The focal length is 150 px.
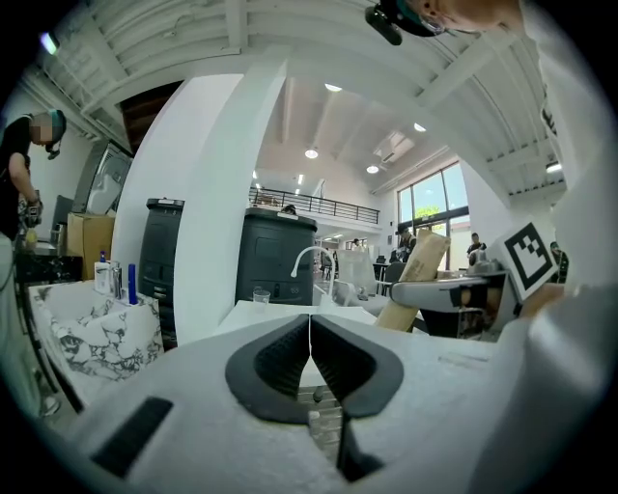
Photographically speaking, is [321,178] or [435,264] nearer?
[435,264]

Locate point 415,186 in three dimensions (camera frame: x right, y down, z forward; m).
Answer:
(4.710, -2.497, 5.339)

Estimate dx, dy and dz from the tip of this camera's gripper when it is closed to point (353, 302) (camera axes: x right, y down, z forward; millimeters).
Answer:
(364, 433, 1009)

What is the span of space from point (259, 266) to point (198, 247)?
385 millimetres

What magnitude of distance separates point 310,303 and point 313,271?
228mm

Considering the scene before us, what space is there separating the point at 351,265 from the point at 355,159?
614.6 cm

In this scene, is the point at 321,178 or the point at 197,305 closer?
the point at 197,305

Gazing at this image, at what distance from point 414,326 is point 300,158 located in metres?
6.549

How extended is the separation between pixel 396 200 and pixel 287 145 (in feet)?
18.253

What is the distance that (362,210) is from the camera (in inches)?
265.21

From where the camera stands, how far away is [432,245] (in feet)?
0.477

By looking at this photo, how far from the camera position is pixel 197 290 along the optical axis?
0.494 m

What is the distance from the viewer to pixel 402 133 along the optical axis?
387.6cm

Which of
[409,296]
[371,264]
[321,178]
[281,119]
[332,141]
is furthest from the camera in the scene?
[321,178]

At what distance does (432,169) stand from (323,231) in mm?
5078

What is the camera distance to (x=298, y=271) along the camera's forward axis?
0.944 m

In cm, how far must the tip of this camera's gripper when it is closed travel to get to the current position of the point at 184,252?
63.0

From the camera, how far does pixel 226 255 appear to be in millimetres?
565

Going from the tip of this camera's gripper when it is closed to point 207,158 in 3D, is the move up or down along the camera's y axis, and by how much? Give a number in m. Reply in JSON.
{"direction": "up", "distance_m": 0.434}

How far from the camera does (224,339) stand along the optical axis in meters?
0.065

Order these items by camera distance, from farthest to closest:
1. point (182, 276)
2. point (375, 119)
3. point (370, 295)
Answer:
point (375, 119), point (370, 295), point (182, 276)

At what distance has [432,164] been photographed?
4.071 metres

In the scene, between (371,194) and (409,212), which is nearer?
(409,212)

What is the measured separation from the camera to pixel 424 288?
128mm

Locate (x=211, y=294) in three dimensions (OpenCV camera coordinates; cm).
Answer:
(-38.6, 20.7, 50.5)

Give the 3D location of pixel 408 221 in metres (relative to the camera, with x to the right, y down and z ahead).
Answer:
(4.452, -0.974, 5.698)

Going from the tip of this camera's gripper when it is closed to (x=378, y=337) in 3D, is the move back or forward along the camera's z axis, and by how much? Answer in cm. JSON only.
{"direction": "back", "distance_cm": 4.6}
